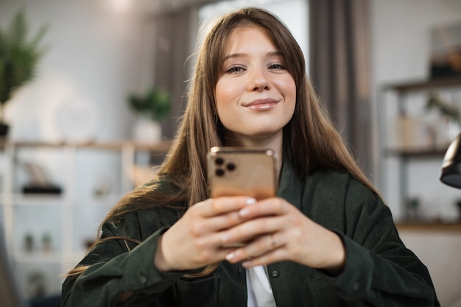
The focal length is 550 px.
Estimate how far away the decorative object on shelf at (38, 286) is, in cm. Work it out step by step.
Edges: (35, 271), (38, 298)
Physical size ≈ 23.0 cm
Size in pixels = √((38 - 35)² + (298 - 271)²) = 27 px
Distance = focal length · physical size / size in pixels = 550 · 23.0 / 27 = 468.5 cm
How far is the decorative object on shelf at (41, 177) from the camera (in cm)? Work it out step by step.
Edges: (22, 188), (62, 188)
Physical size ≈ 32.1 cm
Size in pixels = 62 - 22 = 40 px
Distance = focal length · physical size / size in pixels = 550 · 32.1 / 40 = 441.4 cm
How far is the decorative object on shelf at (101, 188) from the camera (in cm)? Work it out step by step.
Edges: (93, 189), (110, 189)
Physical size ≈ 14.5 cm
Size in pixels = 110 - 93 = 17 px
Distance = focal length · physical size / size in pixels = 550 · 14.5 / 17 = 469.1 cm
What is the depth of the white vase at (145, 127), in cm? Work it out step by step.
Edges: (133, 129), (161, 129)
Physical size ≈ 24.1 cm
Size in pixels = 161 - 133 = 28 px
Distance = focal length · physical size / size in pixels = 550 · 24.1 / 28 = 473.4 cm
